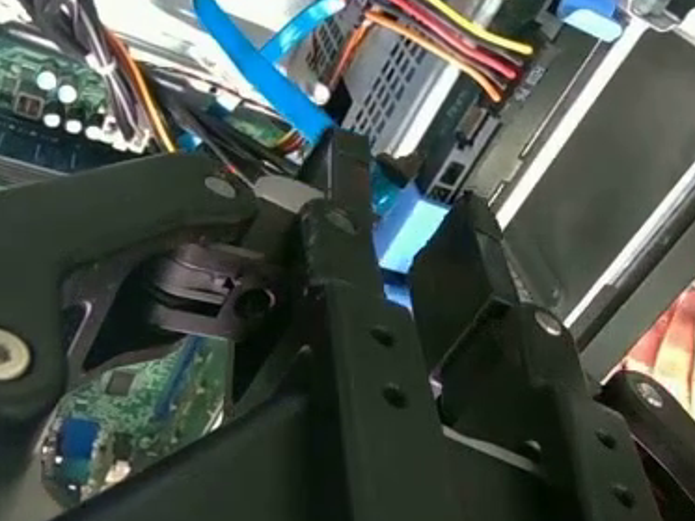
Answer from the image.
**Question:** Tell me the distance from the viewpoint to the spot at pixel [660, 10]. Answer in mm.
**Answer:** Roughly 197 millimeters

**Question:** So which is further, the spot at pixel [51, 157] or the spot at pixel [110, 95]?
**Answer:** The spot at pixel [51, 157]

**Question:** Is the spot at pixel [615, 99] in excess of 120 millimeters from the lens? Answer yes or no.
**Answer:** Yes

**Question:** please estimate depth for the spot at pixel [328, 110]
Answer in mm.
**Answer:** Roughly 282 millimeters

**Question:** How far is the spot at pixel [328, 110] to the spot at pixel [660, 10], in mm?
**Answer:** Roughly 126 millimeters

**Question:** How far is the spot at pixel [213, 168] from me, looking through this camera, in mm?
**Answer:** Roughly 112 millimeters

**Question:** Can you tell how far the spot at pixel [120, 34] is from the camera, in mm?
**Answer:** Roughly 326 millimeters

